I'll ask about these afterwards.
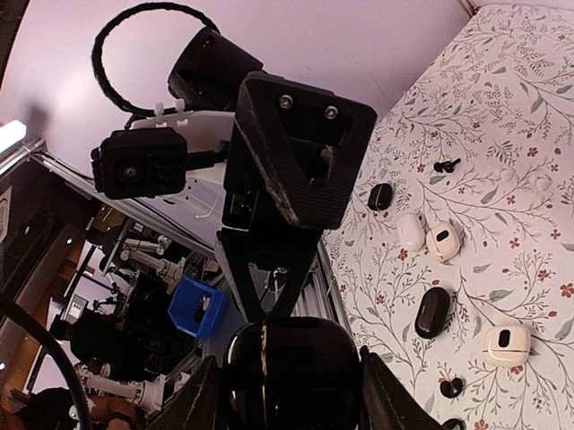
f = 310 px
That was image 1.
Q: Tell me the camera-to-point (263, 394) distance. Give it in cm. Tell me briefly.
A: 7.6 cm from the camera.
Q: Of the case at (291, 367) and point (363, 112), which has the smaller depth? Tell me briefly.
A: the case at (291, 367)
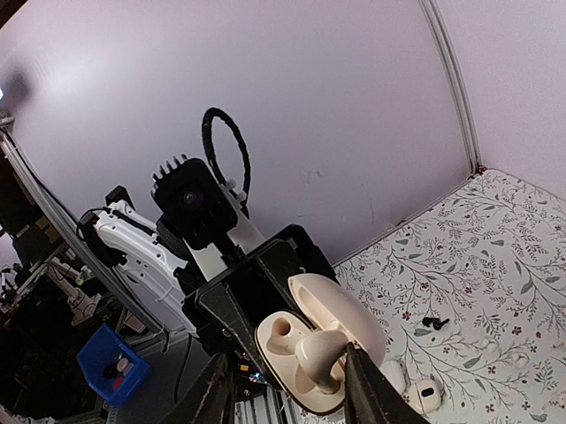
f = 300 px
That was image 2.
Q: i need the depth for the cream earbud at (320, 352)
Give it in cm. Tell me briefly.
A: The cream earbud at (320, 352) sits about 8.8 cm away.
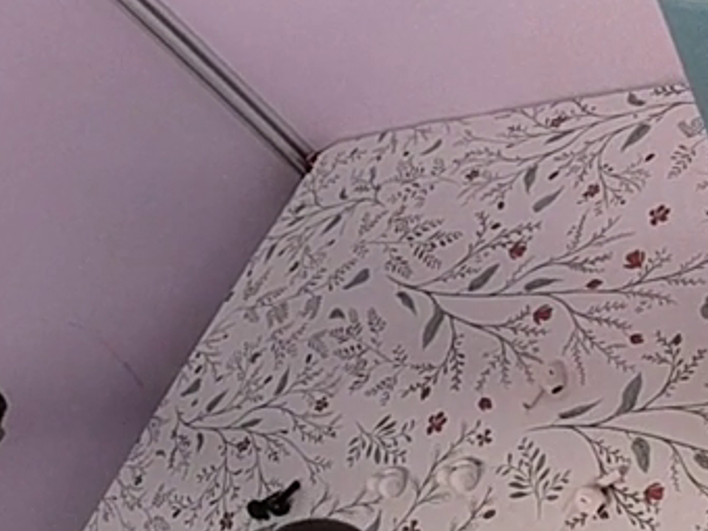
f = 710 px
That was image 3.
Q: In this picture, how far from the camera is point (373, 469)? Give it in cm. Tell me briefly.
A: Estimated at 49.0 cm.
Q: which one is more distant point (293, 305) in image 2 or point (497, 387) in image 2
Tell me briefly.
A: Looks like point (497, 387) in image 2.
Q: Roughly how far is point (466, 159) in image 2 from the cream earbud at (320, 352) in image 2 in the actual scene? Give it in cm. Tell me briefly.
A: It's about 87.4 cm.
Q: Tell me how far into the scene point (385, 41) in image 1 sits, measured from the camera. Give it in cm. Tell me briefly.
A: The camera is 64.6 cm from point (385, 41) in image 1.
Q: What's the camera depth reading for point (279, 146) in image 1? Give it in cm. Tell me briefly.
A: It's roughly 11.1 cm from the lens.
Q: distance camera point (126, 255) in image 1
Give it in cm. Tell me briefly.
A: Its depth is about 132.9 cm.
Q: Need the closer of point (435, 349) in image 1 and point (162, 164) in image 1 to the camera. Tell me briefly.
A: Point (162, 164) in image 1 is nearer.
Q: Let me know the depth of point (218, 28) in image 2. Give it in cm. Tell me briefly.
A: Somewhere near 53.2 cm.
